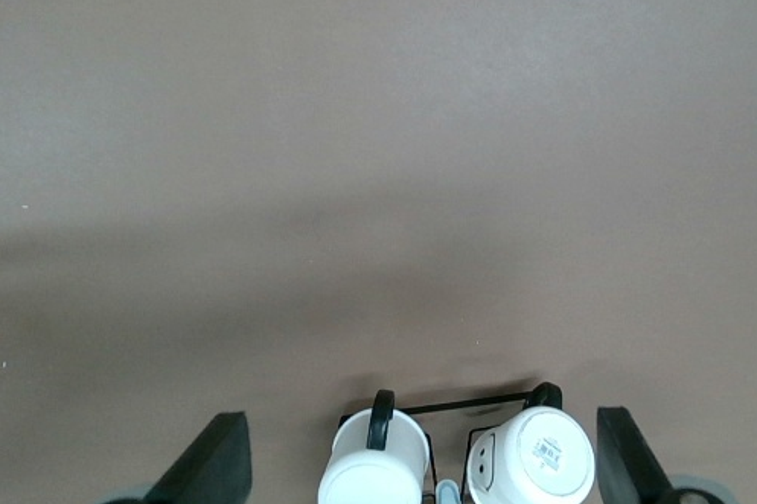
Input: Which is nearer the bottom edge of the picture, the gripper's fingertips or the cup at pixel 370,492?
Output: The cup at pixel 370,492 is closer to the bottom edge than the gripper's fingertips.
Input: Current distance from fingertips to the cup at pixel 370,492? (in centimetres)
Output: About 36.7cm straight-line.
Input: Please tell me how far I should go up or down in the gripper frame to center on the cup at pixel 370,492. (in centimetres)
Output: It's 21.1cm down.
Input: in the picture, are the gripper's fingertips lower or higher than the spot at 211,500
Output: The gripper's fingertips are higher in the picture.
